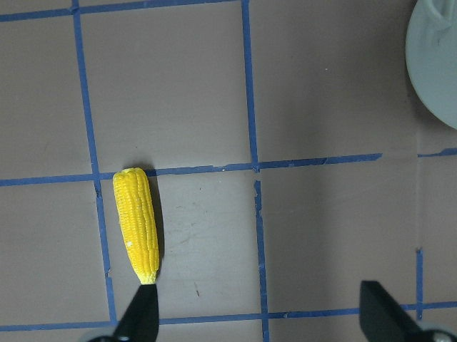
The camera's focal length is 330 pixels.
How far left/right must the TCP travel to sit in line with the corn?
The off-center distance of the corn from the gripper centerline is 15.1 centimetres to the left.

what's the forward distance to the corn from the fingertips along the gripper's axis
Looking down the gripper's axis, the fingertips are behind the corn by 30.4 centimetres.

